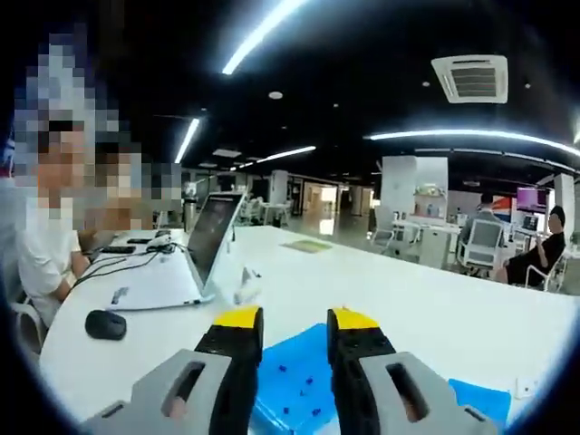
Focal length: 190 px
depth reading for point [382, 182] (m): 4.72
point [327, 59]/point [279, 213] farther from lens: point [279, 213]
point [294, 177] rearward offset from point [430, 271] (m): 4.04
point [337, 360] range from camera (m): 0.07
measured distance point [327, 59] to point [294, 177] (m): 3.14
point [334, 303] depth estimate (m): 0.42
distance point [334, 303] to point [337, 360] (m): 0.39
